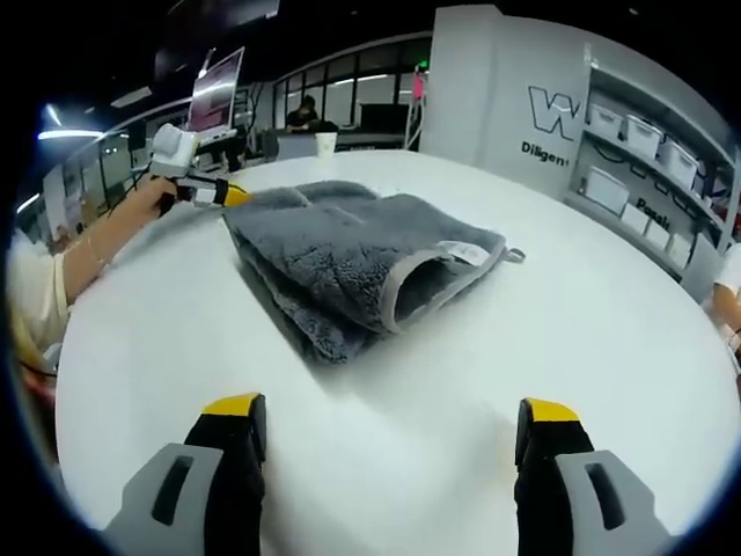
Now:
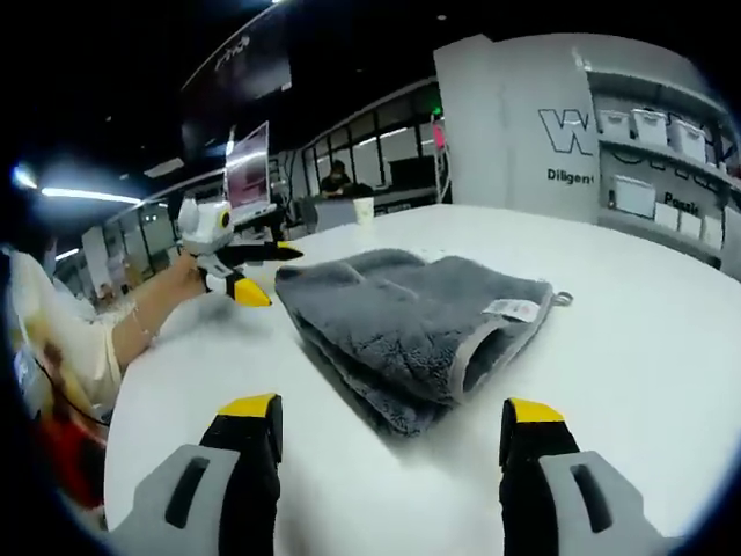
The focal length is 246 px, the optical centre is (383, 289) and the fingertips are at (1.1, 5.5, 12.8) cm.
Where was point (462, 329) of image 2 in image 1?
[401, 248]
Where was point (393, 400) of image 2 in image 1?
[320, 320]
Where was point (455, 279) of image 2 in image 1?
[407, 216]
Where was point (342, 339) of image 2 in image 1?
[275, 254]
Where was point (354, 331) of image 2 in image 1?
[288, 245]
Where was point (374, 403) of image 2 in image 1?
[301, 324]
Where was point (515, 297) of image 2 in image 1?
[465, 241]
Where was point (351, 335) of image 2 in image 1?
[284, 248]
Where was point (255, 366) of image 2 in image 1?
[196, 293]
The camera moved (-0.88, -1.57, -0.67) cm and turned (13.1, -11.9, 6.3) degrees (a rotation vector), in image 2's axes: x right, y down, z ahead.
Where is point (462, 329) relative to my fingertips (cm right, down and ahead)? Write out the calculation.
Same point in image 1: (401, 248)
Lens distortion: too large to triangulate
Estimated depth ≈ 12.3 cm
Right of the camera ≈ 4.1 cm
Down from the camera ≈ 2.1 cm
Offset = (right, down, depth) - fingertips = (4.1, 2.1, 12.3) - (1.1, 5.5, 12.8) = (3.0, -3.4, -0.5) cm
Would the fingertips close on that exact spot? no
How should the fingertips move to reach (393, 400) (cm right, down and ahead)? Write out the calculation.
Same point in image 1: (320, 320)
Lens distortion: too large to triangulate
Estimated depth ≈ 13.5 cm
Right of the camera ≈ 0.6 cm
Down from the camera ≈ 6.6 cm
Offset = (right, down, depth) - fingertips = (0.6, 6.6, 13.5) - (1.1, 5.5, 12.8) = (-0.5, 1.1, 0.7) cm
Would the fingertips close on that exact spot? maybe
